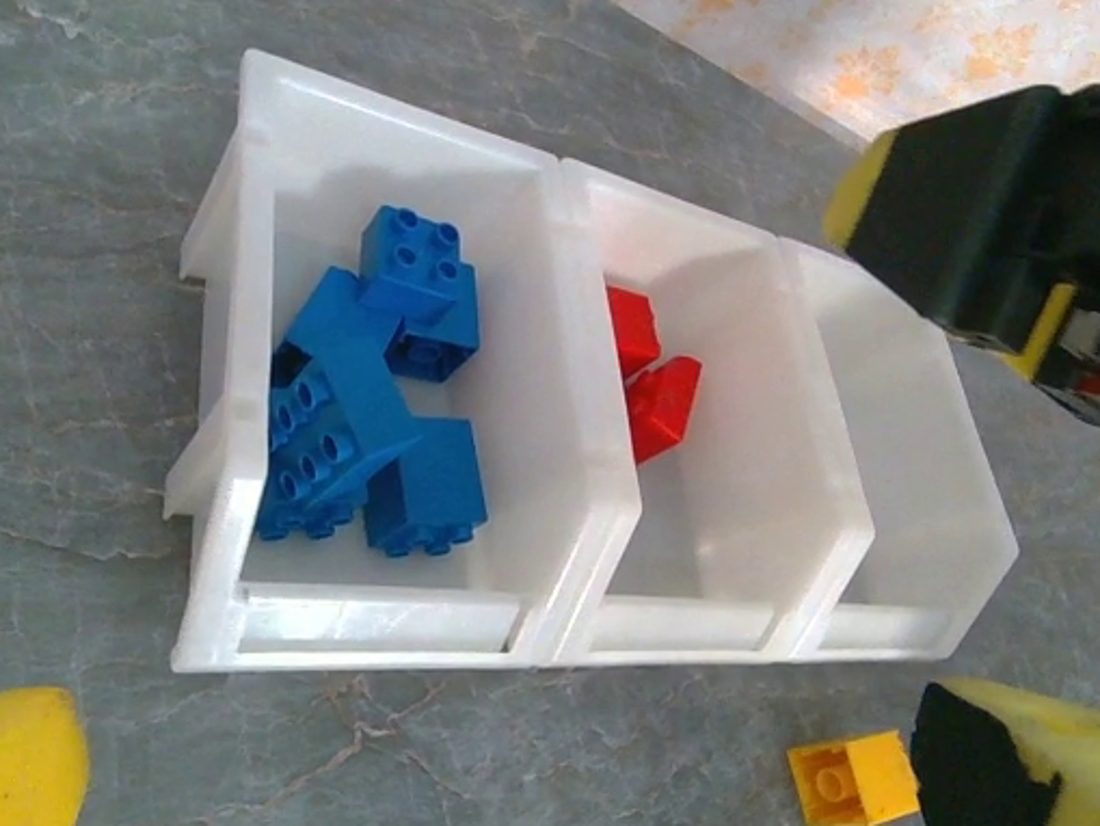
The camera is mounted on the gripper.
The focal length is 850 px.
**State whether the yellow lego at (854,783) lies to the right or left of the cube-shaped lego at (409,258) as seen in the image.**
right

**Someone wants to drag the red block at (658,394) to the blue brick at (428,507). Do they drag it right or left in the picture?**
left

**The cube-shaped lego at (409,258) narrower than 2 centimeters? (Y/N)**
N

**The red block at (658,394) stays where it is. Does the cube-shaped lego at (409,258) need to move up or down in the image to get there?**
down

